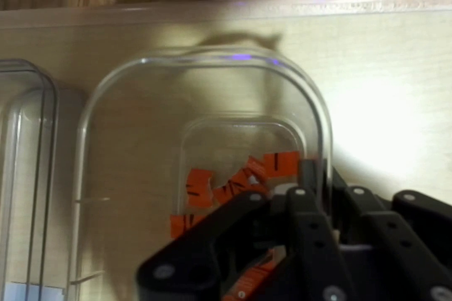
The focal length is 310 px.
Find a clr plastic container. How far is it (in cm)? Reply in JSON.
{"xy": [196, 108], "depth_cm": 24.9}
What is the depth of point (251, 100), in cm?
24.1
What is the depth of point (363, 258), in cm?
9.0
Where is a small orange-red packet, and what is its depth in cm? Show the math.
Position in the image: (198, 183)
Edges: (199, 169), (199, 207)
Apparent span = 207 − 169 = 38 px
True span ≈ 2.9 cm
Distance from the camera = focal length × true span ÷ apparent span = 310 × 2.9 ÷ 38 = 23.7 cm
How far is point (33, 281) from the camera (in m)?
0.26
